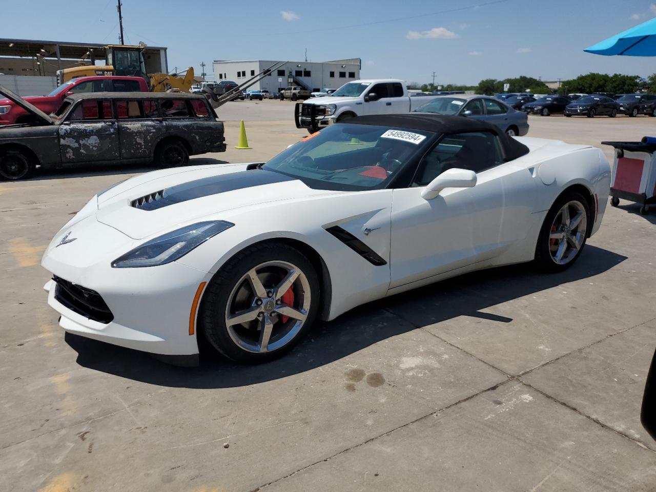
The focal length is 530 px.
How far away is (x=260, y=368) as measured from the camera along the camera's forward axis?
9.91 ft

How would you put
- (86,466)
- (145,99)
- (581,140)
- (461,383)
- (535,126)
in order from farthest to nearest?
1. (535,126)
2. (581,140)
3. (145,99)
4. (461,383)
5. (86,466)

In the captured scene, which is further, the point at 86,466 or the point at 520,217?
the point at 520,217

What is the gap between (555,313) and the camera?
3.84m

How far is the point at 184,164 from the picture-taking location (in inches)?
420

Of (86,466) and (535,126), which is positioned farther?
(535,126)

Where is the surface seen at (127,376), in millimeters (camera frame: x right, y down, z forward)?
(-1099, 719, 2932)

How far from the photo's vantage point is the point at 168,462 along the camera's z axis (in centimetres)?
227

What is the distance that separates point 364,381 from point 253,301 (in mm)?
750

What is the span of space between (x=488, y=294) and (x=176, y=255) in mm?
2497

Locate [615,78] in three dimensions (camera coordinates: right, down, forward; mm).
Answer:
(31086, -18163, 57781)

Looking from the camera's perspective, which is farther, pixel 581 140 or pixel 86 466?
pixel 581 140

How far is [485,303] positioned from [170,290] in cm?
237

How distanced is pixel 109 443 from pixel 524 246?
128 inches

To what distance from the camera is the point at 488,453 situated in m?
2.34

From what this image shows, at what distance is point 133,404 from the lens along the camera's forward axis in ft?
8.80

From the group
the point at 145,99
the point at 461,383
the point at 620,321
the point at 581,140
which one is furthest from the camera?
the point at 581,140

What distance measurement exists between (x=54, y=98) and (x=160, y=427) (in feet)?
44.2

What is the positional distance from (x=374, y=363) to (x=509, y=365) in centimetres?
78

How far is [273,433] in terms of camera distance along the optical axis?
2.47 m

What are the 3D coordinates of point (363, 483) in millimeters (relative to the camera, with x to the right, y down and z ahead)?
(144, 959, 2160)

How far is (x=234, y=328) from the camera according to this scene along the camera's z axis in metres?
2.98

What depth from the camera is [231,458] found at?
230 centimetres
